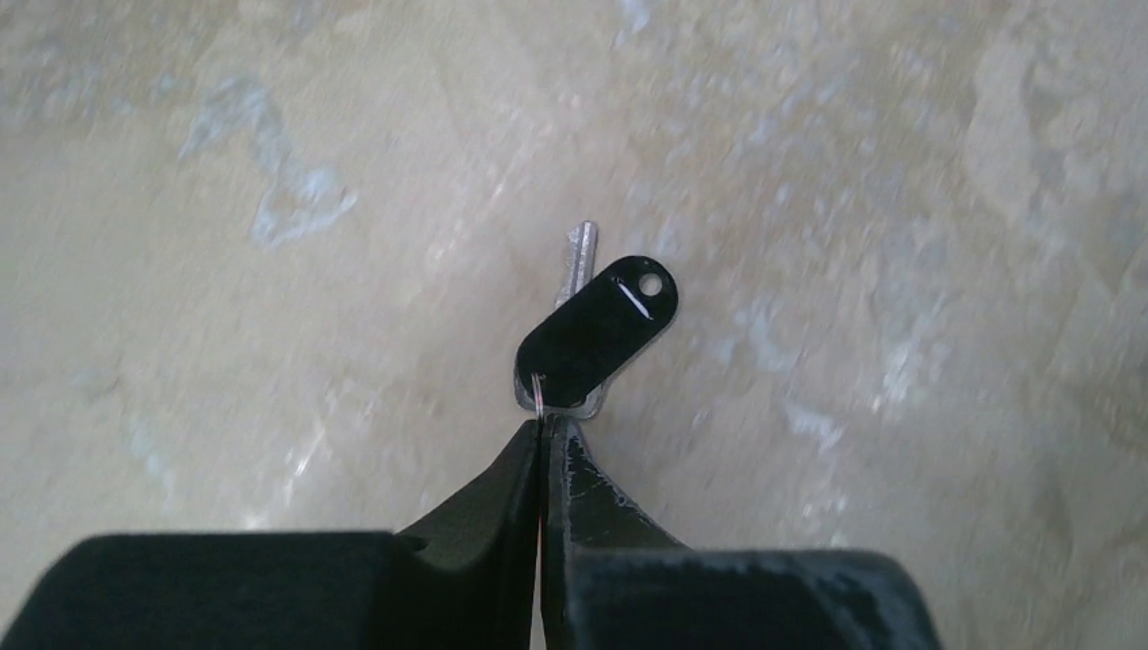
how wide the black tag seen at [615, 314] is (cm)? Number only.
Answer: 2.2
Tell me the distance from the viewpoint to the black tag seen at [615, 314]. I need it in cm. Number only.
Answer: 15.2
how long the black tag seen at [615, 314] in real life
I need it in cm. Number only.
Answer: 4.4
